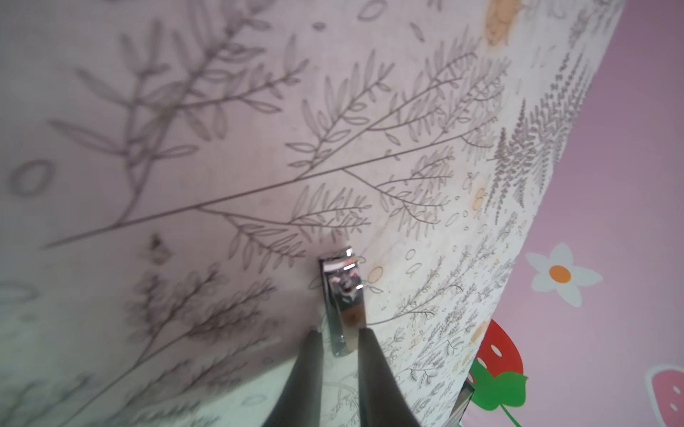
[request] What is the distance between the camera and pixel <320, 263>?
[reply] about 3.3 in
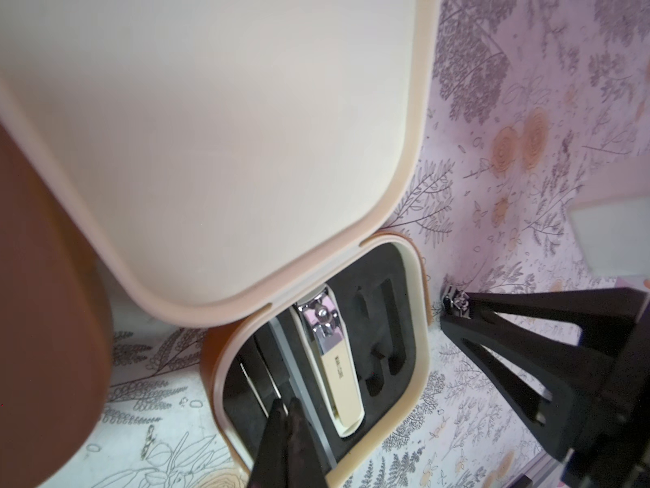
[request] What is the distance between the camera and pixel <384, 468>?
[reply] about 7.3 in
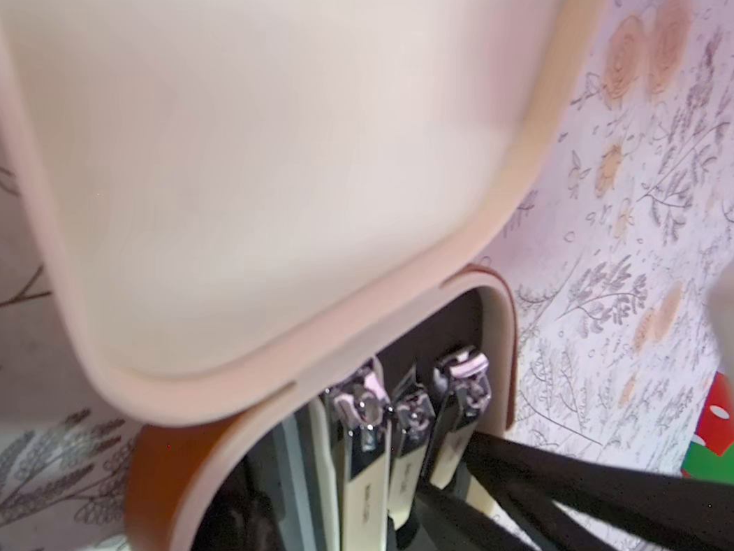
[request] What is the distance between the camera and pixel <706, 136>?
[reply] about 11.1 in
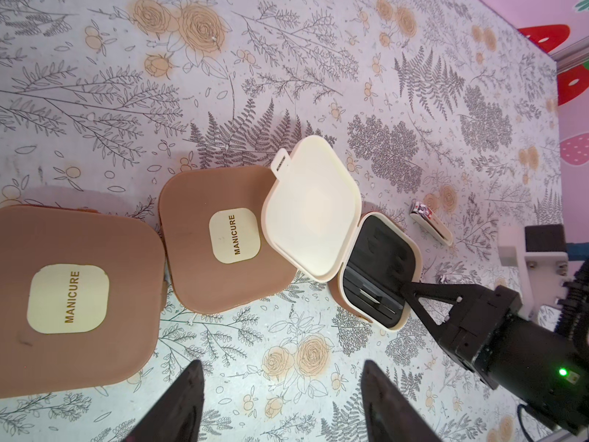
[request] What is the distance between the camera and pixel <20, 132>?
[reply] about 6.3 in
